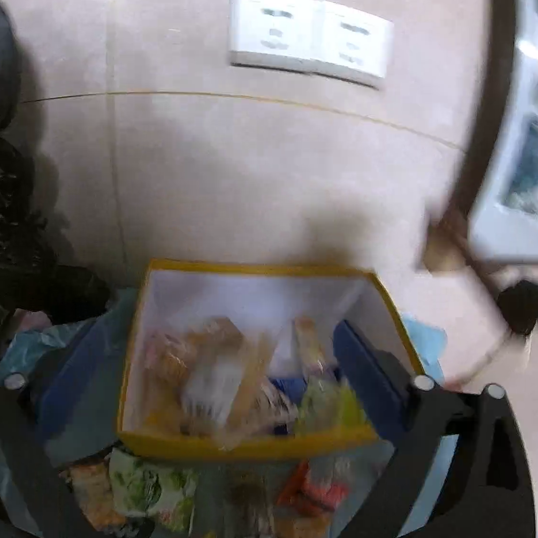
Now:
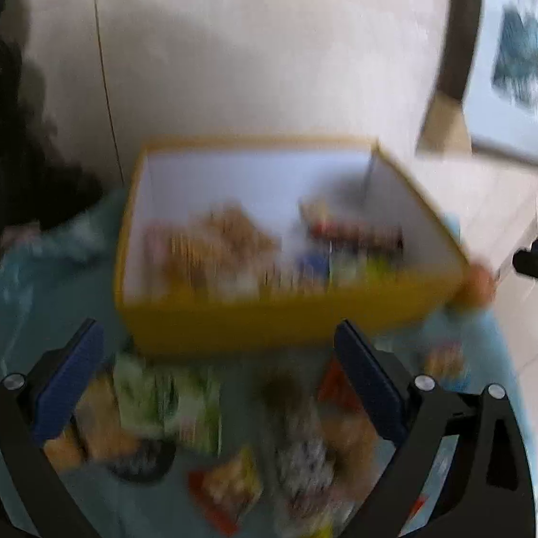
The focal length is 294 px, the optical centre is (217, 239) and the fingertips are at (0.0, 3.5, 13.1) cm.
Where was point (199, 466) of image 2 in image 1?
out of view
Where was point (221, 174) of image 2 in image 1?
[220, 293]
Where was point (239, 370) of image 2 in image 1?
[215, 471]
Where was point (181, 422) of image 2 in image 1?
[161, 509]
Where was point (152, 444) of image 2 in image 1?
[136, 520]
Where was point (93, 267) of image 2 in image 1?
[96, 361]
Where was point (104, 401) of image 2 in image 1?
[101, 485]
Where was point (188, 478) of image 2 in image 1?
out of view
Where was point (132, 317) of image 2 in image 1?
[128, 438]
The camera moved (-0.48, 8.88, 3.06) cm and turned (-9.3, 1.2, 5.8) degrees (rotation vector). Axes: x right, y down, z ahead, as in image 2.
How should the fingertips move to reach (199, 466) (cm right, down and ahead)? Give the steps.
Match in image 1: out of view, so can't triangulate
Depth ≈ 19.6 cm
Right of the camera ≈ -1.5 cm
Down from the camera ≈ 19.4 cm
From the fingertips = (right, down, depth) - fingertips = (-1.5, 19.4, 19.6) - (0.0, 3.5, 13.1) = (-1.5, 15.9, 6.5) cm
Between the fingers? no
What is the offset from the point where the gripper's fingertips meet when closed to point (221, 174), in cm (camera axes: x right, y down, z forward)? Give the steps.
Match in image 1: (220, 293)
Lens distortion: small
With the camera's turn undone = (220, 293) rotated by (9.3, -1.2, -5.8) degrees = (217, 245)
Shift in y = 245 - 174 = 71 px
Pixels from centre = 245 - 239 = 6 px
Depth = (focal length * move down - pixels from centre * move ahead) / shift = (294 * 8.88 - 6 * 3.06) / 71 = (2610.72 - 18.36) / 71 = 2592.36 / 71 = 36.5 cm
Right of the camera ≈ 0.6 cm
Down from the camera ≈ -8.3 cm
From the fingertips = (right, down, depth) - fingertips = (0.6, -8.3, 36.5) - (0.0, 3.5, 13.1) = (0.6, -11.8, 23.4) cm
Between the fingers? no
